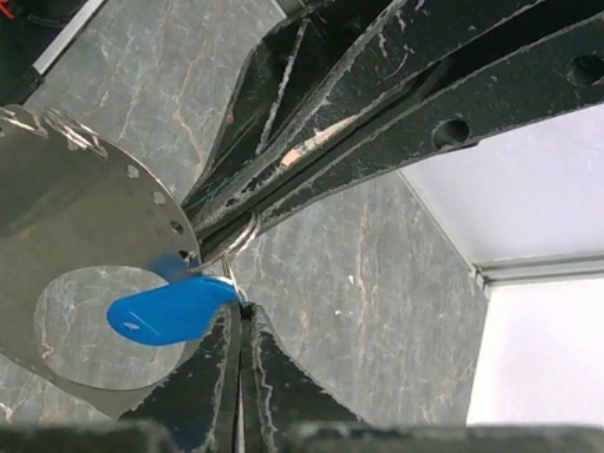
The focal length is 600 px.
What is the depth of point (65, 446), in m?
0.033
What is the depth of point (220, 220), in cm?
15.7
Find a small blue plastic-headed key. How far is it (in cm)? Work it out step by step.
Pixel: (158, 316)
Opposite edges: (167, 286), (183, 342)
Span in pixels = √((183 − 167)² + (342 − 286)²) = 58 px
Real span ≈ 1.7 cm
Distance = focal length × real span ÷ span in pixels = 600 × 1.7 ÷ 58 = 17.6 cm
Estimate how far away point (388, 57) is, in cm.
14.1
